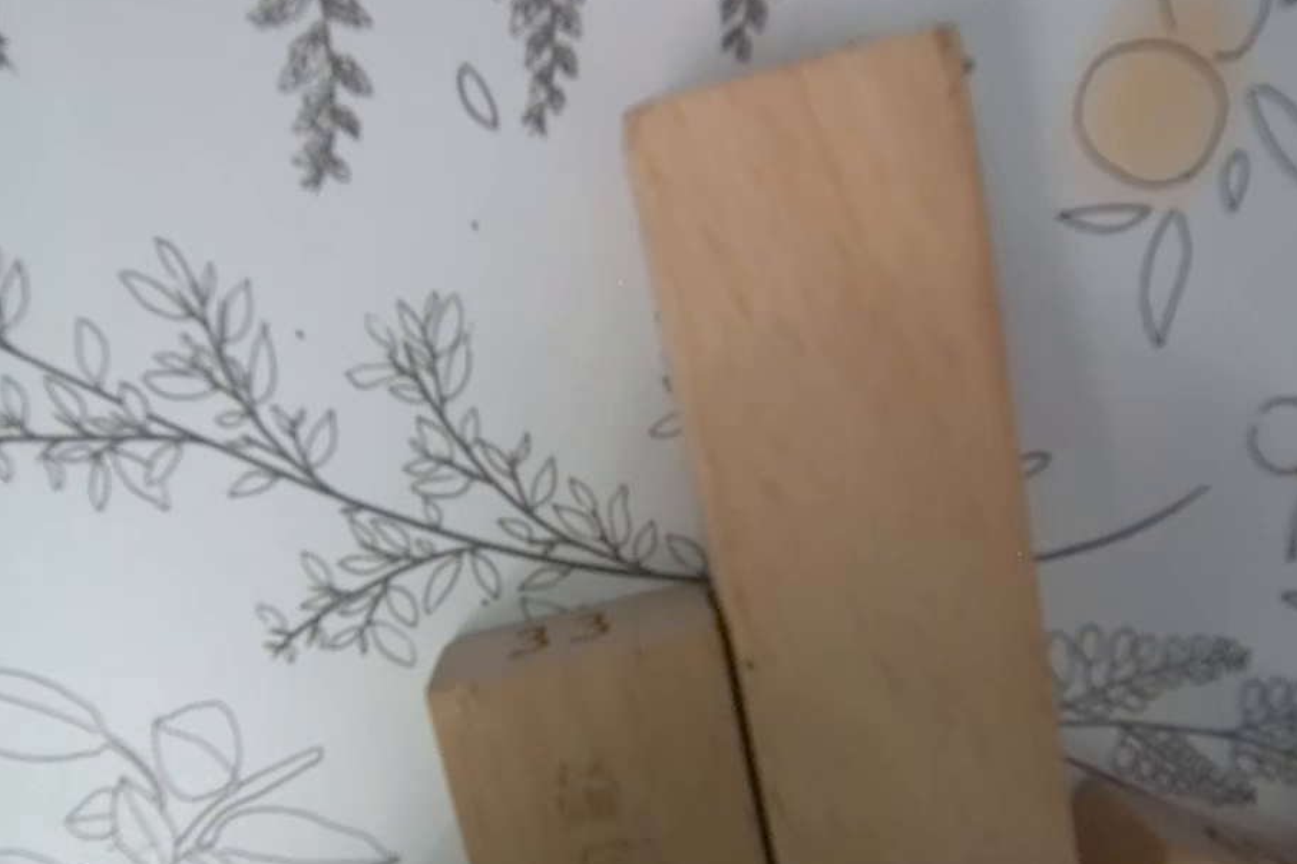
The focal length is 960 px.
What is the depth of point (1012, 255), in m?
0.088
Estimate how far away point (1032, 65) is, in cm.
8.5
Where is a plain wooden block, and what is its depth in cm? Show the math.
Location: (804, 174)
Edge pixels: (714, 575), (1026, 513)
Size in the image = √((1026 − 714)² + (575 − 513)²) = 318 px
Actual size ≈ 2.6 cm
Distance from the camera = focal length × actual size / size in the image = 960 × 2.6 / 318 = 7.8 cm
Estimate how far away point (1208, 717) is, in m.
0.096
